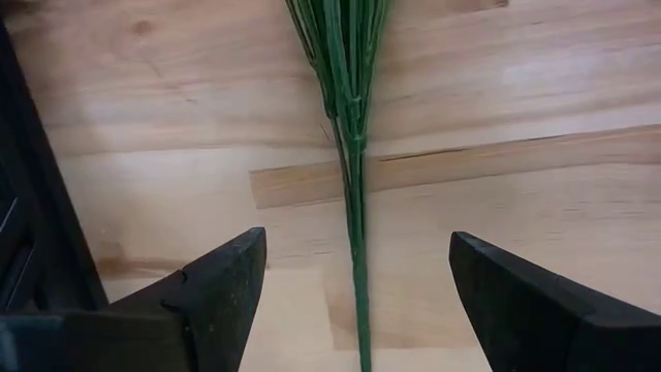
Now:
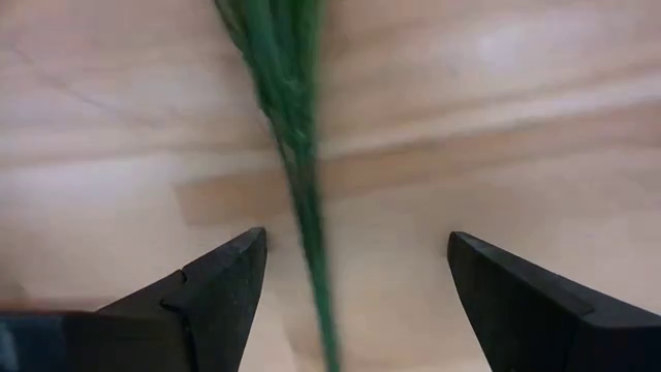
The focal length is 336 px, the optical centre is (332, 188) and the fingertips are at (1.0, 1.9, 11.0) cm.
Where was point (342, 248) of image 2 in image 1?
[382, 232]
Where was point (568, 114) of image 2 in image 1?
[577, 132]
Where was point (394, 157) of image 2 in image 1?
[429, 159]
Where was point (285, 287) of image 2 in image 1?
[331, 260]
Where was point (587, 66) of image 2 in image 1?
[594, 94]
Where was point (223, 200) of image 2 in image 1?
[289, 187]
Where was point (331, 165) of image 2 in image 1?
[378, 163]
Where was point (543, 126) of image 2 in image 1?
[554, 142]
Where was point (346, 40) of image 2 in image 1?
[397, 67]
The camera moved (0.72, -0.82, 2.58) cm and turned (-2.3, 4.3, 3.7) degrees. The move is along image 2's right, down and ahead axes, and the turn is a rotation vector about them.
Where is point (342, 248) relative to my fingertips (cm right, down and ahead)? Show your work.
Match in image 1: (382, 232)
Lens distortion: small
Without the rotation = (382, 232) rotated by (2.3, -4.3, -3.7) degrees = (359, 216)
Disparity in y = 216 − 248 = -32 px
Pixels from centre = 216 − 188 = 28 px
Depth = (focal length × move down − pixels from centre × move ahead) / disparity = (336 × (-0.82) − 28 × 2.58) / (-32) = (-275.52 − 72.24) / (-32) = -347.76 / (-32) = 10.9 cm
Right of the camera = (x − centre x) × depth / focal length = (342 − 332) × 10.9 / 336 = 0.3 cm
Down from the camera = (y − centre y) × depth / focal length = (248 − 188) × 10.9 / 336 = 1.9 cm
From the fingertips = (right, down, depth) − fingertips = (0.3, 1.9, 10.9) − (1.0, 1.9, 11.0) = (-0.7, 0.0, -0.1) cm
Between the fingers? yes
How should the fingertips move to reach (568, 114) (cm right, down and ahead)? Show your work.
Match in image 1: (577, 132)
Lens distortion: small
Without the rotation = (577, 132) rotated by (2.3, -4.3, -3.7) degrees = (538, 107)
Disparity in x = 538 − 568 = -30 px
Pixels from centre = 538 − 332 = 206 px
Depth = (focal length × move right − pixels from centre × move ahead) / disparity = (336 × 0.72 − 206 × 2.58) / (-30) = (241.92 − 531.48) / (-30) = -289.56 / (-30) = 9.7 cm
Right of the camera ≈ 7.0 cm
Down from the camera ≈ -2.2 cm
From the fingertips = (right, down, depth) − fingertips = (7.0, -2.2, 9.7) − (1.0, 1.9, 11.0) = (6.0, -4.1, -1.3) cm
Between the fingers? no
